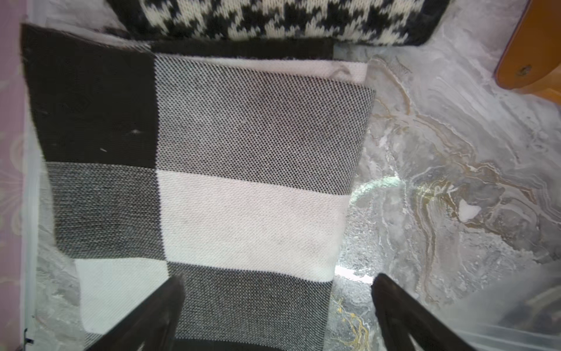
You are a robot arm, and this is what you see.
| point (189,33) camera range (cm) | 12.6 |
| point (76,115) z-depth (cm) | 14.0 |
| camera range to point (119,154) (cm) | 14.9 |
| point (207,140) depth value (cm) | 14.8 |
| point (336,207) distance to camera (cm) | 15.7 |
